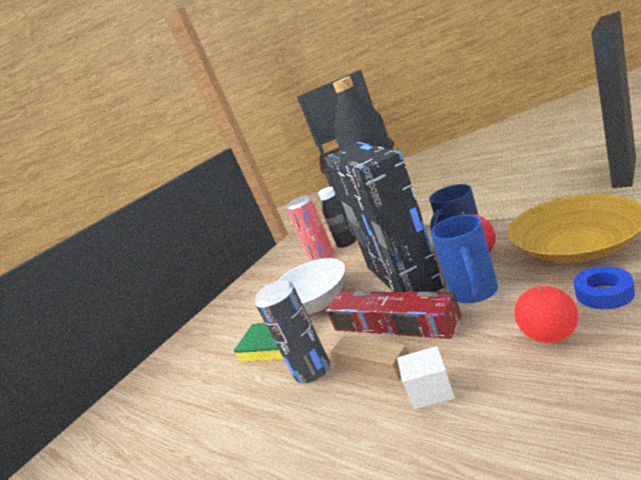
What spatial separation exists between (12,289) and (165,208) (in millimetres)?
310

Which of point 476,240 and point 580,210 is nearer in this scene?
point 476,240

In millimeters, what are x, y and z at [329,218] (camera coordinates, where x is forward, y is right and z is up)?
(883, 17, 43)

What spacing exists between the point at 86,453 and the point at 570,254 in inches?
27.68

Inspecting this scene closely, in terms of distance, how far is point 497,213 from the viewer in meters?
2.229

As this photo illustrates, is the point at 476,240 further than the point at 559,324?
Yes

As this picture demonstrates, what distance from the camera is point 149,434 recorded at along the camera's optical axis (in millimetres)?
604

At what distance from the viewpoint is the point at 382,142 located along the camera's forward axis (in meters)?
0.744

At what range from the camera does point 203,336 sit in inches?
31.31

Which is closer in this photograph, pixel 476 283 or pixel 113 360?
pixel 476 283

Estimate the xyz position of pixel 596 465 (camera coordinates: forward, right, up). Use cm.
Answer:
(35.2, 22.1, -18.1)

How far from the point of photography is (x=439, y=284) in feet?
2.106

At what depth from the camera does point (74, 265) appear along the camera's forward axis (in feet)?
2.555

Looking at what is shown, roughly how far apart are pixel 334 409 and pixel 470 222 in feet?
0.993

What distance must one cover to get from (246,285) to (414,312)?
45.9cm

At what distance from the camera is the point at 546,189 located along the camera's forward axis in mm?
2258

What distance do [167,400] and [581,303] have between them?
57.9cm

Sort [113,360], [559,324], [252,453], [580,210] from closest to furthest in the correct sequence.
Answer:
[559,324] < [252,453] < [580,210] < [113,360]

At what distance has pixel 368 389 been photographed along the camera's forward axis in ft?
1.714

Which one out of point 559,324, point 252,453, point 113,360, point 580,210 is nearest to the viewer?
point 559,324

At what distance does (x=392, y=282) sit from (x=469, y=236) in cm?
15.4

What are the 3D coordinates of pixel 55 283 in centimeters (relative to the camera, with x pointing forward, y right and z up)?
(75.4, -45.5, -7.5)

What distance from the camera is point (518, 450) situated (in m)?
0.387
